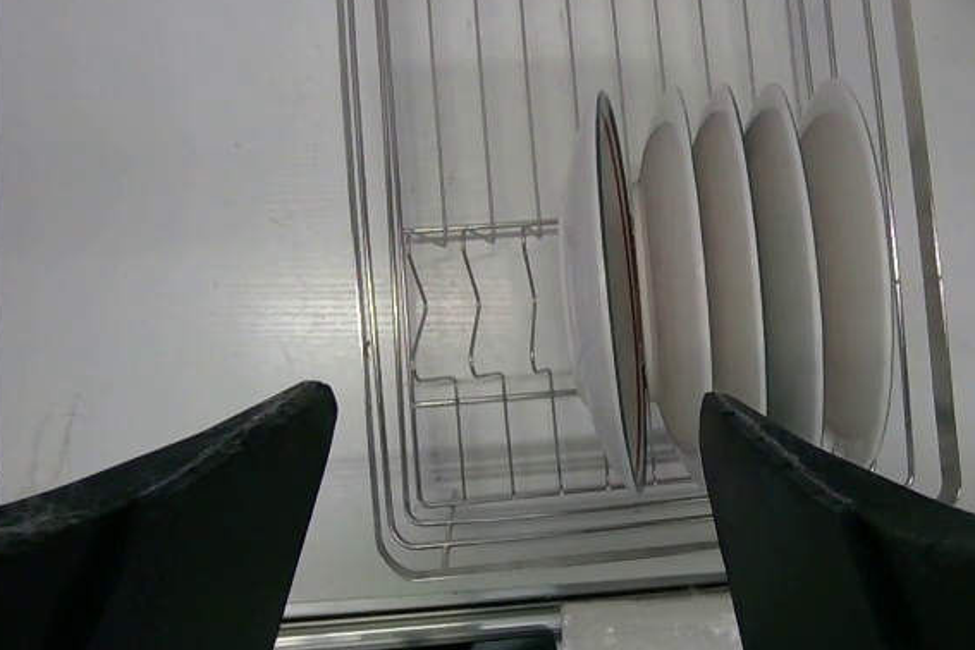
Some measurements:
To be level with the plate at pixel (836,143), the gripper must still advance 15.1 centimetres.
The rack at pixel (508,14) lies at roughly 45.5 centimetres from the camera.
The arm's lateral step to align the jaws with the rack is 1.9 centimetres left.
In the left-right direction, the plate at pixel (836,143) is displaced from the claw by 12.6 centimetres right.
